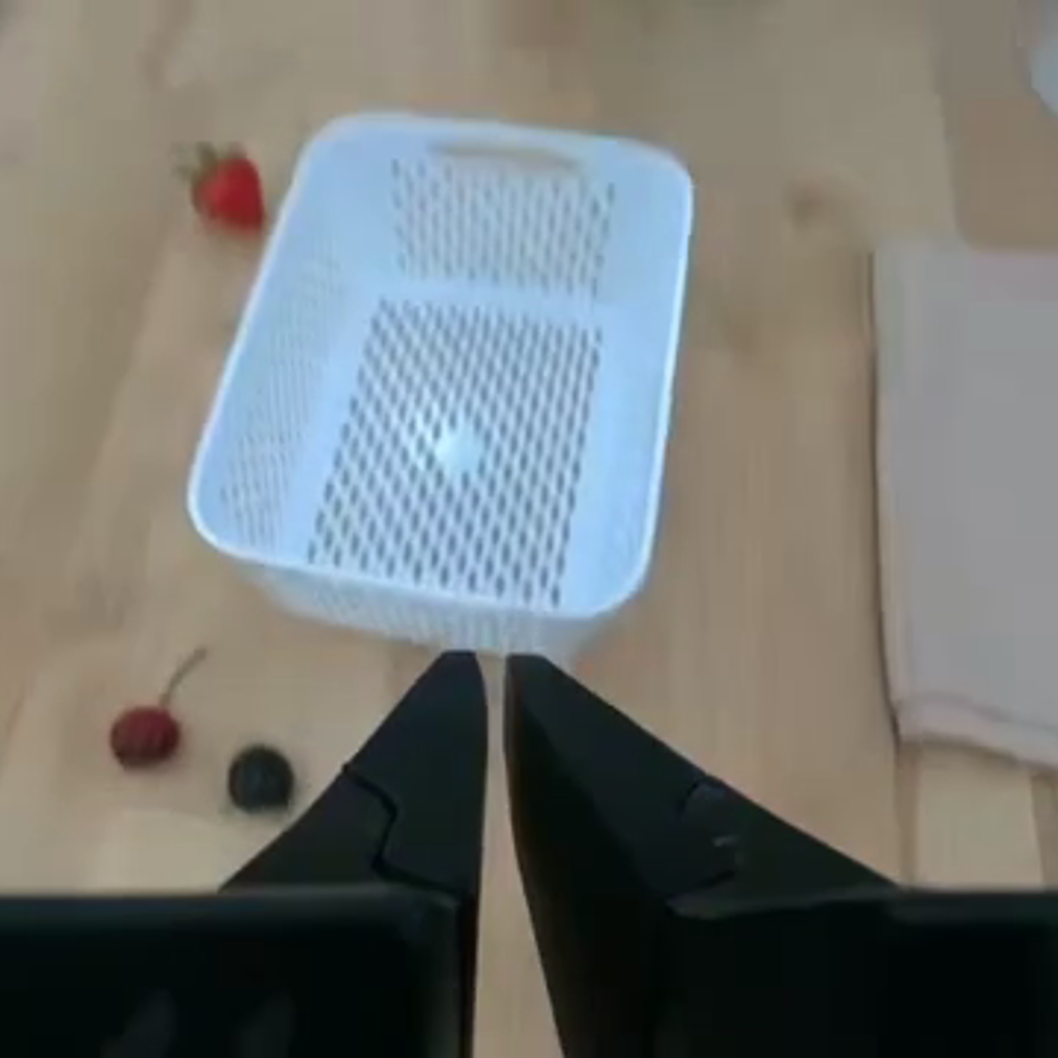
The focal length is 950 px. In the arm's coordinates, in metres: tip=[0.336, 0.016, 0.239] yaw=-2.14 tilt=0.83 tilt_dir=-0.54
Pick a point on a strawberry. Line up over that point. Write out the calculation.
Strawberry: at (224, 180)
Spot straight below the gripper: (470, 923)
Gap right in the image ≈ -0.107 m
Gap up in the image ≈ 0.329 m
Image right, in the arm's axes = (cos(yaw), sin(yaw)) = (cos(-2.14), sin(-2.14)) = (-0.539, -0.842)
Image up, in the arm's axes = (-sin(yaw), cos(yaw)) = (0.842, -0.539)
Move = gap right × image right + gap up × image up = -0.107 × (-0.539, -0.842) + 0.329 × (0.842, -0.539) = (0.335, -0.087) m
Goal = tip + move = (0.336, 0.016) + (0.335, -0.087) = (0.671, -0.071) m
Length of the move = √(0.335² + (-0.087)²) = 0.346 m
Lined up to begin with (within 0.02 m)? 0.346 ≥ 0.02, so no
